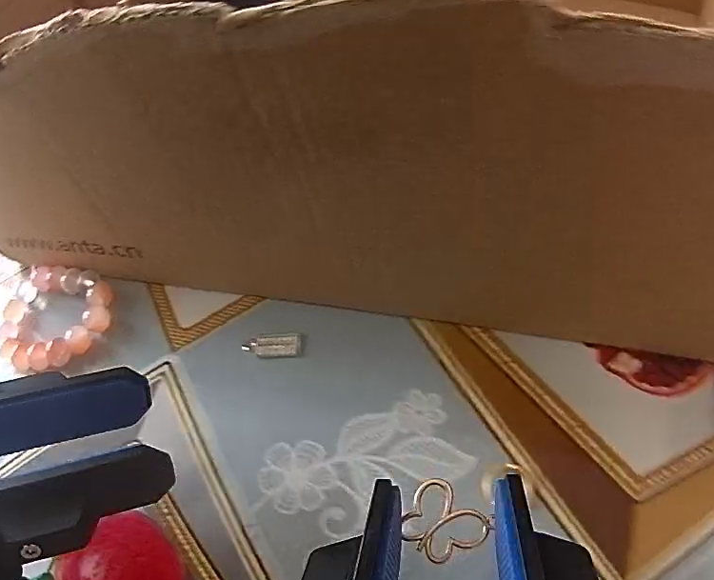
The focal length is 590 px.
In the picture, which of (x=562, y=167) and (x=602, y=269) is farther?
(x=602, y=269)

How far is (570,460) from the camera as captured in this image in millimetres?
184

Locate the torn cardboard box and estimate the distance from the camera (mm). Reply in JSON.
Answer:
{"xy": [440, 160], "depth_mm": 136}

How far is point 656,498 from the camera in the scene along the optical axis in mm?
168

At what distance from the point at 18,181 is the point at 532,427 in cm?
21.1

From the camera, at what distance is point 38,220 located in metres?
0.220

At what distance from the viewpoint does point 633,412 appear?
18.7cm

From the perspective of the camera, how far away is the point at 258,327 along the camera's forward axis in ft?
0.782

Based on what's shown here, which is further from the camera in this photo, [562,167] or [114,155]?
[114,155]

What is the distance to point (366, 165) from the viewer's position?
0.474 feet

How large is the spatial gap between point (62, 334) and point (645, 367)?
0.253 m

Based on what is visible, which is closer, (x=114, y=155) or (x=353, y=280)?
(x=114, y=155)

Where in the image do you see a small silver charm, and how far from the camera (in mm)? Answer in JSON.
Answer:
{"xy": [275, 346], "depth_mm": 232}

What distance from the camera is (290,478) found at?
0.663 ft

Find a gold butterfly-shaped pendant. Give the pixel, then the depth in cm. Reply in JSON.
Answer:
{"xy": [448, 529], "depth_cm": 18.2}

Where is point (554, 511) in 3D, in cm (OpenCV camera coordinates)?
(6.4, 7.3, 17.6)

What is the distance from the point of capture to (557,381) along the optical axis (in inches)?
7.87

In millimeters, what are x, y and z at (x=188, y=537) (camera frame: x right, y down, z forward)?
(-64, 88, 195)

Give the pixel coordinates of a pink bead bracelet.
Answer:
(58, 330)

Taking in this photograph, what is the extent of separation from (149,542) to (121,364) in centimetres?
8.7

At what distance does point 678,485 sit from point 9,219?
287 millimetres
